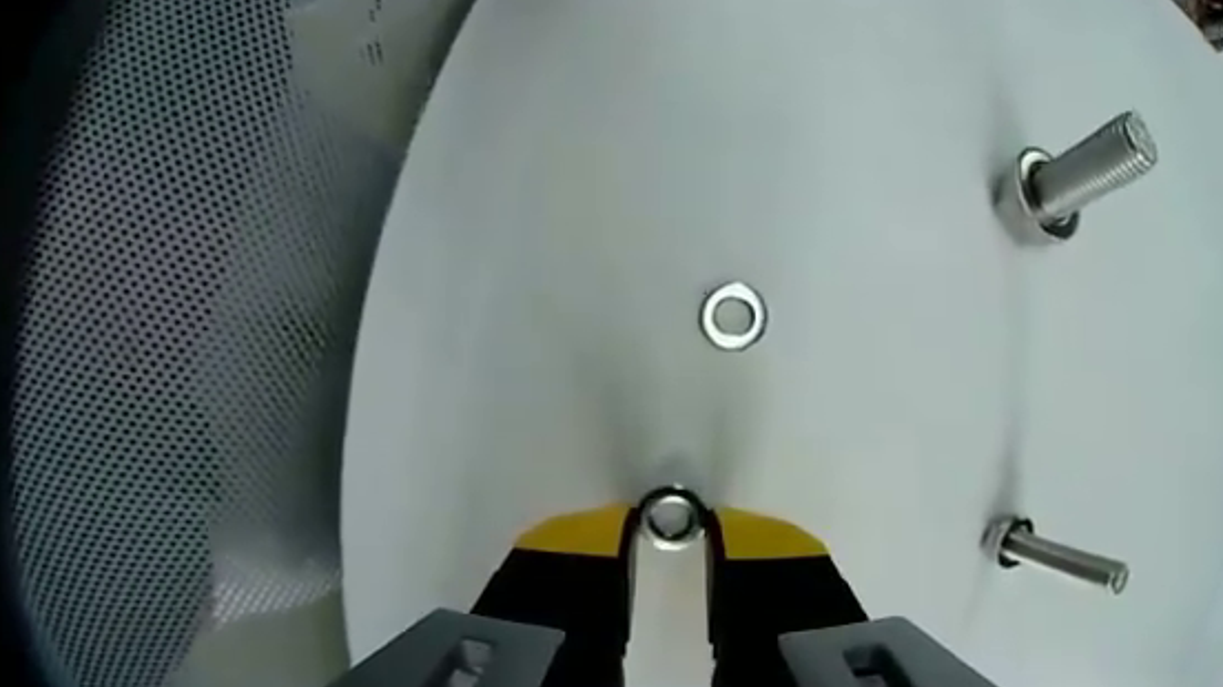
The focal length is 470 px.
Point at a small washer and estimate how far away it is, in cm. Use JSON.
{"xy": [736, 293], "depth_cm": 13.0}
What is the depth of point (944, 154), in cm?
13.8
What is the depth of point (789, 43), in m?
0.147
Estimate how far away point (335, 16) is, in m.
0.115
